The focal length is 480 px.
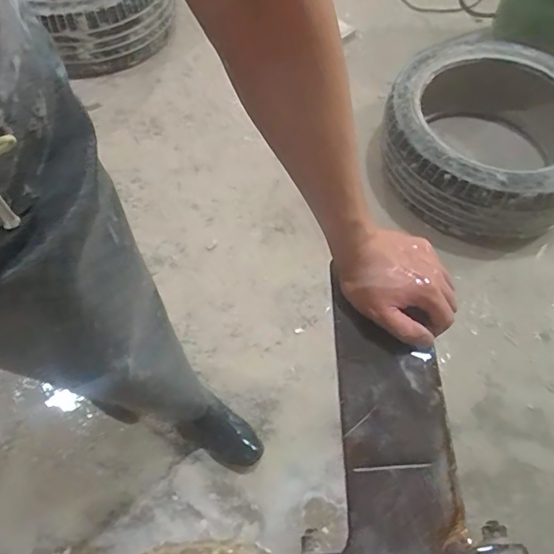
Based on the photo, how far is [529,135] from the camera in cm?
153.1

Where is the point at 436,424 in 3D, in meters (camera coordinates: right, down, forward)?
(0.137, 0.127, 0.397)

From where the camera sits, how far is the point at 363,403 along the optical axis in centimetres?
41.2

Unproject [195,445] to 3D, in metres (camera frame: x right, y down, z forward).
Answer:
(-0.180, 0.380, 1.083)

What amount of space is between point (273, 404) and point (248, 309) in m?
0.273

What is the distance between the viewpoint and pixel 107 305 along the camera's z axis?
0.661 meters

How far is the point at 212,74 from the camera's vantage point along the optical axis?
5.761 ft

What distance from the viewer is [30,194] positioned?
1.646 feet

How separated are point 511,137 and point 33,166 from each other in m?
1.552

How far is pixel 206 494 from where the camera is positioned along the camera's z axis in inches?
41.88

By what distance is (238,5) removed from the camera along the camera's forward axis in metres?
0.306

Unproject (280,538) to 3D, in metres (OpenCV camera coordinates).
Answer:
(0.009, 0.553, 0.997)

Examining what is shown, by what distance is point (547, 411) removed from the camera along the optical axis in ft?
3.648

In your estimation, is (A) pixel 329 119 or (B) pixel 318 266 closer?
(A) pixel 329 119

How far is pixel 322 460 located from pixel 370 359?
28.82 inches

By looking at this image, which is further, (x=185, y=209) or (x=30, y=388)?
(x=185, y=209)

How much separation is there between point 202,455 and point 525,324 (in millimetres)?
897

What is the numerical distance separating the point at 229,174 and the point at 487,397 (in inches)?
39.88

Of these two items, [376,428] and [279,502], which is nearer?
[376,428]

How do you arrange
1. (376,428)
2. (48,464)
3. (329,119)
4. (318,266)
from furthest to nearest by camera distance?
(318,266) → (48,464) → (376,428) → (329,119)

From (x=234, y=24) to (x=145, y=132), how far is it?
60.38 inches

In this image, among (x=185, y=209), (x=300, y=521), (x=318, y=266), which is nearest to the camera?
(x=300, y=521)

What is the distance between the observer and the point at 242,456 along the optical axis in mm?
1050
